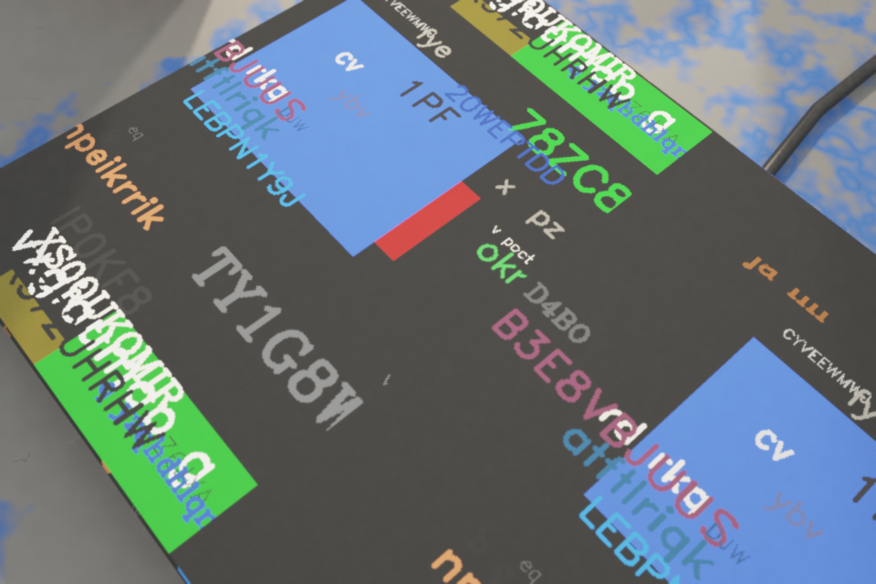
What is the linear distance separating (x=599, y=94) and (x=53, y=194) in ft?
0.46

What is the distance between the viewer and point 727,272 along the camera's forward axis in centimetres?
20.4

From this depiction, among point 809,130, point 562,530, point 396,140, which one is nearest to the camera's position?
point 562,530

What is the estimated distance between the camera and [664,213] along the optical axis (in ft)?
0.70

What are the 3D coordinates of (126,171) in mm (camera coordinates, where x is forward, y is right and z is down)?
(215, -77, -30)

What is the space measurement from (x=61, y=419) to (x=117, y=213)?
0.05m

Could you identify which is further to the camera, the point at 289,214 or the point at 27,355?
the point at 289,214

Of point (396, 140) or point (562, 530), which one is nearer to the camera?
point (562, 530)

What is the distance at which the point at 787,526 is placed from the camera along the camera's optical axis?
0.17 meters

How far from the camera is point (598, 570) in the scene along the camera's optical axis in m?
0.17

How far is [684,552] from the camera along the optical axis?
171 mm

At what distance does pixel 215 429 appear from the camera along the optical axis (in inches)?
7.16

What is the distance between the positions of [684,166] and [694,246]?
0.079 ft

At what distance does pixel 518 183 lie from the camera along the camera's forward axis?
0.22 m

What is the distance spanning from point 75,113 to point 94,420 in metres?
0.12

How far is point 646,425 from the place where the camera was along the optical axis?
0.606 ft

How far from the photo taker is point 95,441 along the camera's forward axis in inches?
7.08

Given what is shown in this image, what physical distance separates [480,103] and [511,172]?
2.4cm

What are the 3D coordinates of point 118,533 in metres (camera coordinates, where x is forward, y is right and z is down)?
(0.198, -0.072, 0.055)

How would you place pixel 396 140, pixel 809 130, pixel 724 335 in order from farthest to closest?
pixel 809 130 → pixel 396 140 → pixel 724 335

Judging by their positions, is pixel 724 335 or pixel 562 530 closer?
pixel 562 530

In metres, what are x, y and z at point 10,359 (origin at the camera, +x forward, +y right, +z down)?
(0.218, -0.107, 0.017)

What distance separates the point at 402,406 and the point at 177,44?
0.507 ft
